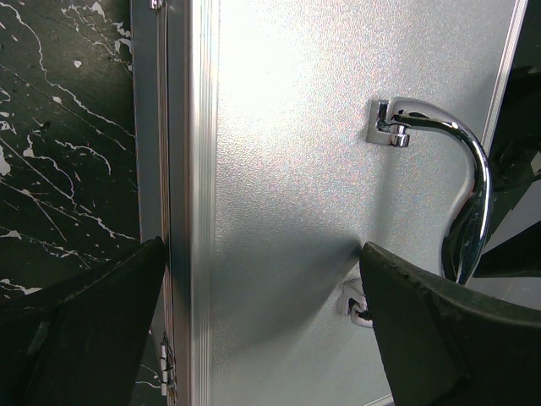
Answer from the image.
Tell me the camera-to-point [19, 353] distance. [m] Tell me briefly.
It's about 0.062 m away.
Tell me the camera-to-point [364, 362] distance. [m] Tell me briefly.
It's about 0.180 m away.
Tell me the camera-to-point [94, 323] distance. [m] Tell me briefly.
It's about 0.089 m away.
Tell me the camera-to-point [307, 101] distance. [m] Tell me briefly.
It's about 0.117 m away.
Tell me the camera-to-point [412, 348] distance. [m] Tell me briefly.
It's about 0.095 m away.
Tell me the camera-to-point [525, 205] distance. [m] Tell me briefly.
It's about 0.519 m away.
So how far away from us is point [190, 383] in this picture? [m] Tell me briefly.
Around 0.132 m.
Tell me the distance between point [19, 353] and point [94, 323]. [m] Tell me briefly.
0.027 m
